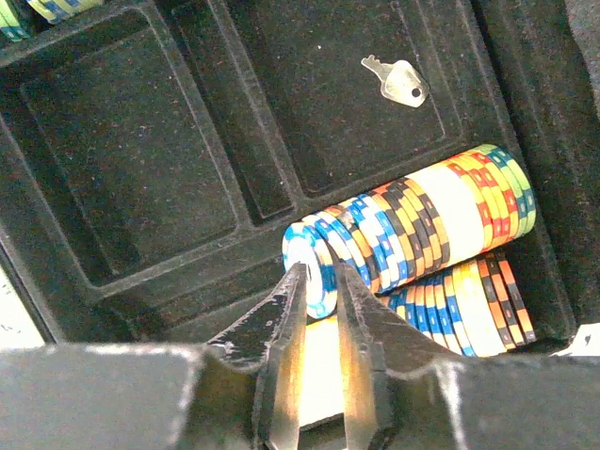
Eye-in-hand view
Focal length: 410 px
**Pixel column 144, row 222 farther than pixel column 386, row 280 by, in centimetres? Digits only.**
3.6

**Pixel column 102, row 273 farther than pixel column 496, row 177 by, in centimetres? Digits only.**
4.0

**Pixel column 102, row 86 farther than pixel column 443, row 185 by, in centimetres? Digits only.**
3.3

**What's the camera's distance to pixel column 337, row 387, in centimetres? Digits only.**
16.1

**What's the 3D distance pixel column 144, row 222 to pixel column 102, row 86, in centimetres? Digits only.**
6.1

